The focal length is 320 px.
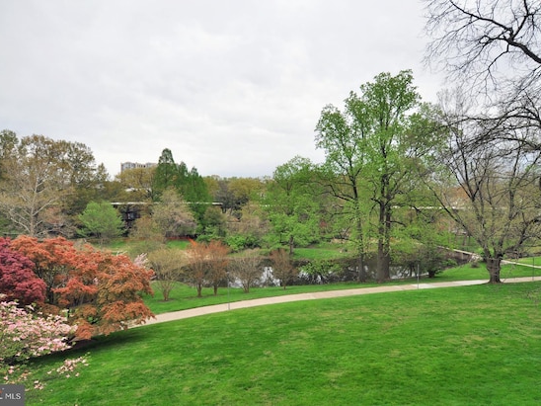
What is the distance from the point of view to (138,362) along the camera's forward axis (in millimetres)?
7728

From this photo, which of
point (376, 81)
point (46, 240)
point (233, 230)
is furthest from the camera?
point (233, 230)

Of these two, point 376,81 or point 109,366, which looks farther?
point 376,81

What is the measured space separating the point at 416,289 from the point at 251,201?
84.0ft

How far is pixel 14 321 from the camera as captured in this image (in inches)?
244

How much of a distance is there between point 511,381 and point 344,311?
5707 mm

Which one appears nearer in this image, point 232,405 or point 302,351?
point 232,405

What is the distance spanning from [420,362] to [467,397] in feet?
4.59

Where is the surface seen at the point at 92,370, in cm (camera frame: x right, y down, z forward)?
(-409, 386, 736)

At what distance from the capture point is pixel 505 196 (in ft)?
43.2

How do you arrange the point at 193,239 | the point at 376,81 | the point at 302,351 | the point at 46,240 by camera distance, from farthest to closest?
the point at 193,239, the point at 376,81, the point at 46,240, the point at 302,351

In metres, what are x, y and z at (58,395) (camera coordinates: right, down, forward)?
(-4.11, 3.74, 6.23)

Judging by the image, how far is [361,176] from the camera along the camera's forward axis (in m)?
18.2

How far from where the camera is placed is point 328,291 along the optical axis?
15830 mm

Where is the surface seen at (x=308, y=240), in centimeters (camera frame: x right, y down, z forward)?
(281, 278, 2342)

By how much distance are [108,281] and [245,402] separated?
19.2 feet

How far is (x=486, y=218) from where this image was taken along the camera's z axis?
1454 centimetres

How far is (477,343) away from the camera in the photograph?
759cm

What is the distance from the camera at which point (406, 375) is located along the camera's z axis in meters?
6.15

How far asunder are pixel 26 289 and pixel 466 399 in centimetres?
996

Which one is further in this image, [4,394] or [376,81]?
[376,81]

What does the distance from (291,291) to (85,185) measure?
32.2 meters

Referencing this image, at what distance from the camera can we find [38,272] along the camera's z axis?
9.37 meters
